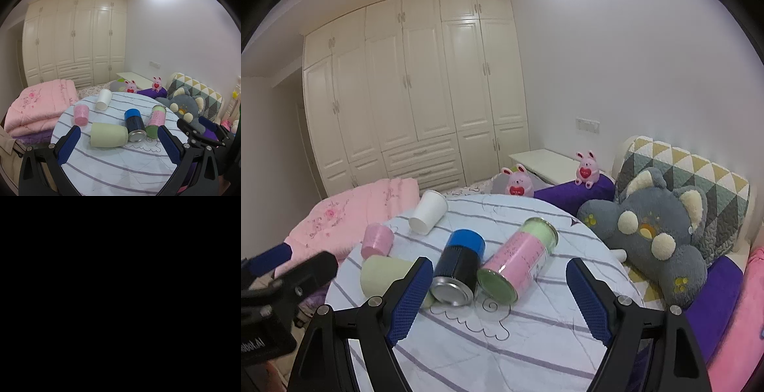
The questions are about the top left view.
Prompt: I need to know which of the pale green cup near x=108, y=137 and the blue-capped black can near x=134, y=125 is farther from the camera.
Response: blue-capped black can

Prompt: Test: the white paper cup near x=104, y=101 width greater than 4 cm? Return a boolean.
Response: True

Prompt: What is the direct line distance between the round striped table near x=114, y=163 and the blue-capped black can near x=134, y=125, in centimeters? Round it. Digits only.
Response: 13

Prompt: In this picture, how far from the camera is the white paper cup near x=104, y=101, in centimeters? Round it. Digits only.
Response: 40

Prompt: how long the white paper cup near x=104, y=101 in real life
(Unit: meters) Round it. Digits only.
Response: 0.10

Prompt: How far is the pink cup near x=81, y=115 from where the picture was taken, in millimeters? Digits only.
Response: 312

